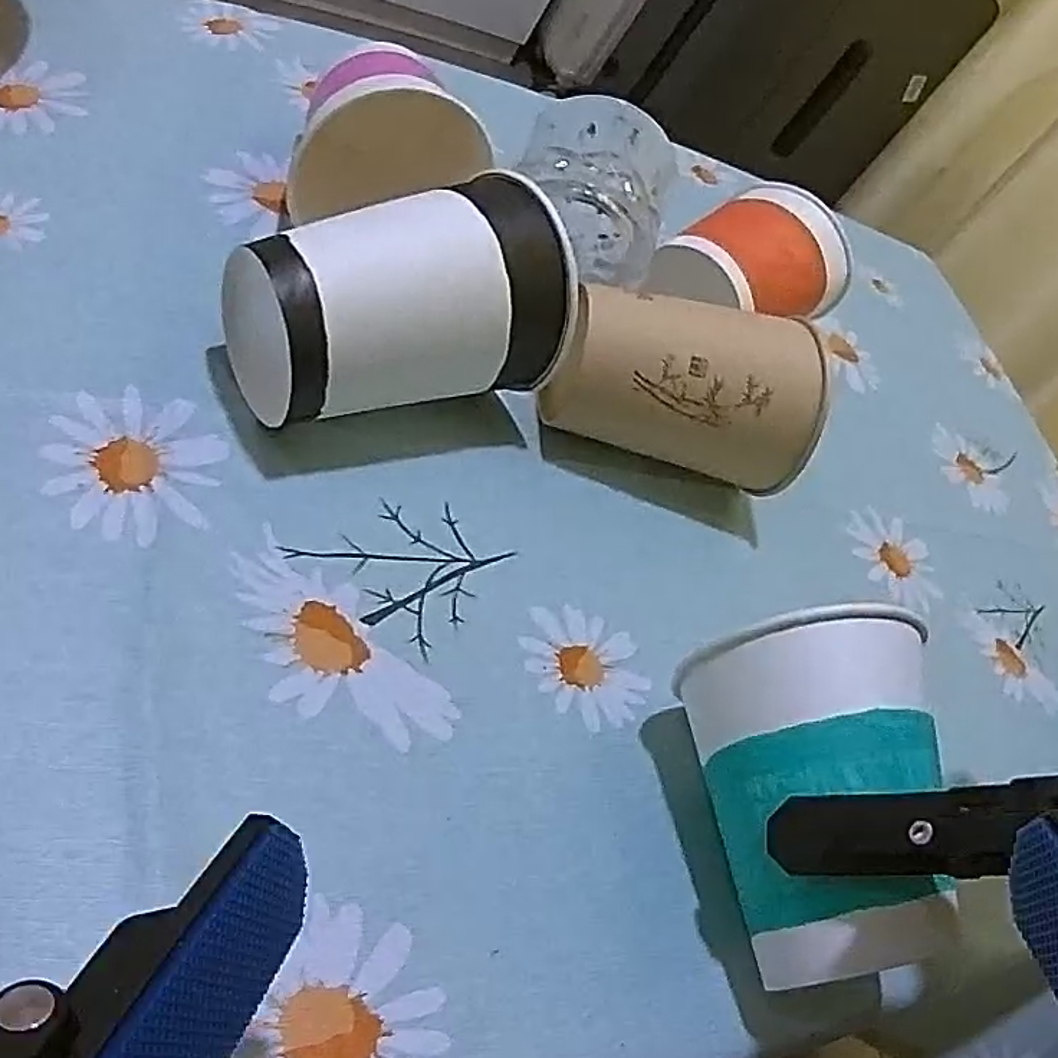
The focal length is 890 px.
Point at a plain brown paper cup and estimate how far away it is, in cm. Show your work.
Location: (712, 390)
Opposite edges: (664, 462), (716, 307)
Size in pixels = sqrt((716 - 664)**2 + (462 - 307)**2) = 163 px
Real size ~ 5.7 cm
Distance from the camera = focal length * real size / size in pixels = 890 * 5.7 / 163 = 31.1 cm
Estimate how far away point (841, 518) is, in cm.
38.0
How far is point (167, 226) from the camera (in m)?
0.262
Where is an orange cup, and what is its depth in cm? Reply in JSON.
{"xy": [768, 253], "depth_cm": 36.2}
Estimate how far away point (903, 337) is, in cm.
54.3
